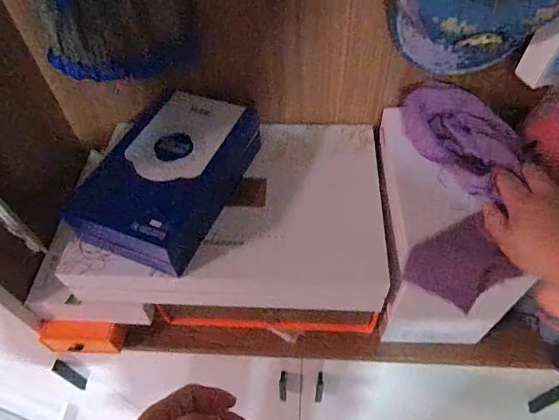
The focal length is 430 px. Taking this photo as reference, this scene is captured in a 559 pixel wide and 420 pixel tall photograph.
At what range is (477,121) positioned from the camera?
498 millimetres

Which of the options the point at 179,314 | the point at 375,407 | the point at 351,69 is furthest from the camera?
the point at 375,407

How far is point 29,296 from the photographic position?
53.2 cm

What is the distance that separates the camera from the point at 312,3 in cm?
46.0

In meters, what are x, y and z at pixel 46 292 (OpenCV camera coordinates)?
(-0.302, 0.107, 0.552)

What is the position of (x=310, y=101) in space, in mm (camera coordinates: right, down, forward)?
(41, -143, 562)

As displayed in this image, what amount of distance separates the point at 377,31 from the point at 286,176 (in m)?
0.197

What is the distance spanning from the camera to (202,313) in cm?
58.8

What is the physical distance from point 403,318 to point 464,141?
23.0cm

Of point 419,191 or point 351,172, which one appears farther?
point 351,172

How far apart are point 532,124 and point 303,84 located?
0.914ft

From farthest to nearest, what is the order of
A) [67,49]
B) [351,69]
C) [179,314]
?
[179,314] > [351,69] > [67,49]

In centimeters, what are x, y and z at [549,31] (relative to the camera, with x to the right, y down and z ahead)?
(27.2, -18.0, 43.0)

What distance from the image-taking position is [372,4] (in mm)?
460

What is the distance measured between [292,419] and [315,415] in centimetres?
7.0

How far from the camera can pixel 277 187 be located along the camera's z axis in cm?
52.9

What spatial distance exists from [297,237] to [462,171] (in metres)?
0.202

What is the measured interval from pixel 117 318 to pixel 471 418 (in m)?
1.169

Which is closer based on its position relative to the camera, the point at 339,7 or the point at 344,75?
the point at 339,7

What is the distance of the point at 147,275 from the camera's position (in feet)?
1.515

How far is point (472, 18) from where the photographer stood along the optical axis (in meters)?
0.371

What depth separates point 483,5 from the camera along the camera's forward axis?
1.189 ft

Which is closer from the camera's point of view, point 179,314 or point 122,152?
point 122,152
